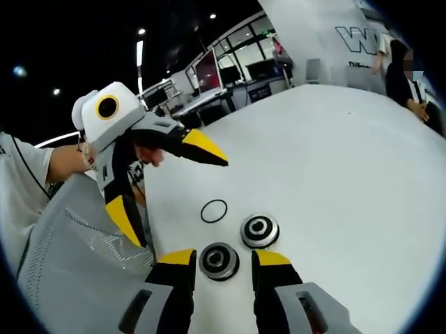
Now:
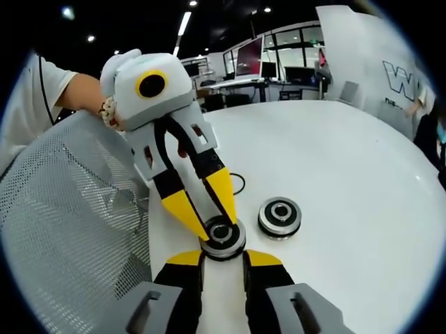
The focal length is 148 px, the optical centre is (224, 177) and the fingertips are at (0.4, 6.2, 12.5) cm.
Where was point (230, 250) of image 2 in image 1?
[226, 271]
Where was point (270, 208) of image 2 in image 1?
[248, 227]
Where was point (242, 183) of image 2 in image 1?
[224, 207]
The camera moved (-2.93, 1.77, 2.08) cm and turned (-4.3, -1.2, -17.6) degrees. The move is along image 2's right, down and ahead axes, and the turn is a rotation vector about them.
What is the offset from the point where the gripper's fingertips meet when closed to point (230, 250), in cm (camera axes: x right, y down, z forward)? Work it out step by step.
Match in image 1: (226, 271)
Lens distortion: too large to triangulate
Depth: about 10.8 cm
Right of the camera: about 0.5 cm
Down from the camera: about 5.9 cm
From the fingertips = (right, down, depth) - fingertips = (0.5, 5.9, 10.8) - (0.4, 6.2, 12.5) = (0.1, -0.3, -1.7) cm
Is that point where the fingertips would close? yes
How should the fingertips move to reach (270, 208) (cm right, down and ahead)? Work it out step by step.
Match in image 1: (248, 227)
Lens distortion: too large to triangulate
Depth: about 13.1 cm
Right of the camera: about 4.3 cm
Down from the camera: about 2.9 cm
From the fingertips = (right, down, depth) - fingertips = (4.3, 2.9, 13.1) - (0.4, 6.2, 12.5) = (3.9, -3.3, 0.6) cm
Is that point where the fingertips would close? no
